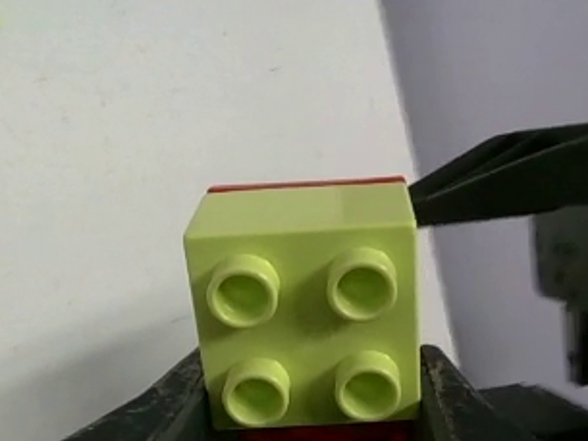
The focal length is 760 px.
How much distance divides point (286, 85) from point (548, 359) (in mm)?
397

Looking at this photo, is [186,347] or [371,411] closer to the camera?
[371,411]

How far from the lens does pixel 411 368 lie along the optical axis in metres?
0.11

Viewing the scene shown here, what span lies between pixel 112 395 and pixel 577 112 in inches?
19.62

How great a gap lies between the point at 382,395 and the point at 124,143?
0.35m

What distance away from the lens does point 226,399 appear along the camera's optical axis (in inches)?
4.20

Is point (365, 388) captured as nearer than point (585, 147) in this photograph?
Yes

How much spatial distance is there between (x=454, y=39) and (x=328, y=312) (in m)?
0.68

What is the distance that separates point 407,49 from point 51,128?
458 mm

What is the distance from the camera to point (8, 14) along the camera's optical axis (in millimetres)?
389

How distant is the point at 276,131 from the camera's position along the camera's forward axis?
555mm

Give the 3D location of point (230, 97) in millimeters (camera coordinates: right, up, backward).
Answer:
(-42, 82, -518)

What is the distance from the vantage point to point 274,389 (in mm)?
107

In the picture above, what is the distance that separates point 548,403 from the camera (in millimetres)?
245

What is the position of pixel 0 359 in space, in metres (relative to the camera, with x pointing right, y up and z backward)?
(-0.134, -0.064, -0.354)

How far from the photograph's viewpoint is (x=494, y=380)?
0.78 m

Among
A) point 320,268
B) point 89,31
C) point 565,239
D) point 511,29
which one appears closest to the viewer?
point 320,268

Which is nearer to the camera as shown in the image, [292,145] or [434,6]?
[292,145]

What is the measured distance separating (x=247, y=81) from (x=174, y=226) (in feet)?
0.44

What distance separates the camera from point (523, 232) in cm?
73.5

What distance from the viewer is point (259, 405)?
0.11 m

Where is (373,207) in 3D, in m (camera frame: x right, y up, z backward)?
(0.011, 0.002, -0.107)

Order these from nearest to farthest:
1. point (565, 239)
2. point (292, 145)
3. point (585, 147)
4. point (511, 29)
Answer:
1. point (585, 147)
2. point (565, 239)
3. point (292, 145)
4. point (511, 29)
